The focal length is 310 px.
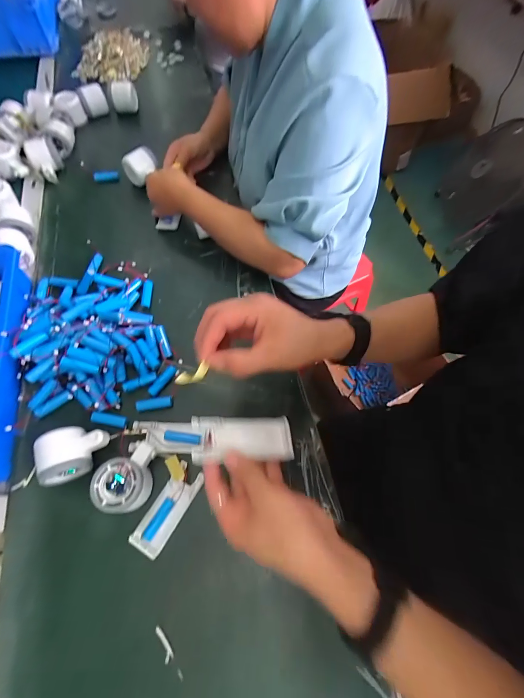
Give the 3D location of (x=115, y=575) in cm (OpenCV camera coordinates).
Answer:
(-17.8, 27.5, 38.0)

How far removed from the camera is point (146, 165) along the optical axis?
0.640 meters

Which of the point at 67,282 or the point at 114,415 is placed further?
the point at 67,282

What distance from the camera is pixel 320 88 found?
0.390m

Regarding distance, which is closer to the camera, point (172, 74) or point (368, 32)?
point (368, 32)

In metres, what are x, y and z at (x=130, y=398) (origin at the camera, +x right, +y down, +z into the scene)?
(-0.191, 0.071, 0.453)

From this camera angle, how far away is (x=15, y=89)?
41.38 inches

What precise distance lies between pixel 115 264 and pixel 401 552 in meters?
0.613

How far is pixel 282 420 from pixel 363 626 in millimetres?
180

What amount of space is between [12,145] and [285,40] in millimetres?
609

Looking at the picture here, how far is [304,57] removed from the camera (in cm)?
39.8

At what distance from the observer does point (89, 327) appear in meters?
0.456

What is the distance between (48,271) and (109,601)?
0.530 m

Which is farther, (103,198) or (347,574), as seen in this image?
(103,198)

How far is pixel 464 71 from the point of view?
179.3 centimetres

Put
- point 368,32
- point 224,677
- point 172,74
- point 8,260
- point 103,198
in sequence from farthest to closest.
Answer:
point 172,74, point 103,198, point 8,260, point 368,32, point 224,677

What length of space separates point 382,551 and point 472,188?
1974 millimetres

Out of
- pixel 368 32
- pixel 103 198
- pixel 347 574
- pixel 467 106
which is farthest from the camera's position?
pixel 467 106

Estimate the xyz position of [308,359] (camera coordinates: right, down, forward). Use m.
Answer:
(0.047, 0.011, 0.317)

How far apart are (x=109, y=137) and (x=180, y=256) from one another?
1.697 feet

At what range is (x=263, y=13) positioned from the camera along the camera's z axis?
0.448 m

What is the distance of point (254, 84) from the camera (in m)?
0.513

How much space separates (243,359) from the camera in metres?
0.290
